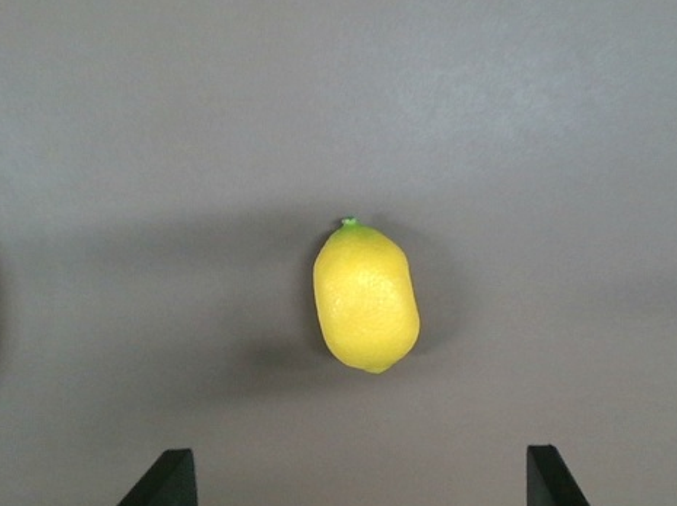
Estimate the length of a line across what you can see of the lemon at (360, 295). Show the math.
Real span ~ 5.4 cm
Opposite edges: (317, 305), (411, 285)
Span in pixels = sqrt((411 - 317)**2 + (305 - 285)**2) = 96 px
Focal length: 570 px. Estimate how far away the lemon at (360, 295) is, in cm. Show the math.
Distance = focal length * real span / span in pixels = 570 * 5.4 / 96 = 32.1 cm
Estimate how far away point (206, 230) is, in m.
0.355
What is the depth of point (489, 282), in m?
0.365
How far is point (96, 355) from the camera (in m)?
0.368
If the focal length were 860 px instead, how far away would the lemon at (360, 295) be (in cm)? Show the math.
Distance = focal length * real span / span in pixels = 860 * 5.4 / 96 = 48.4 cm
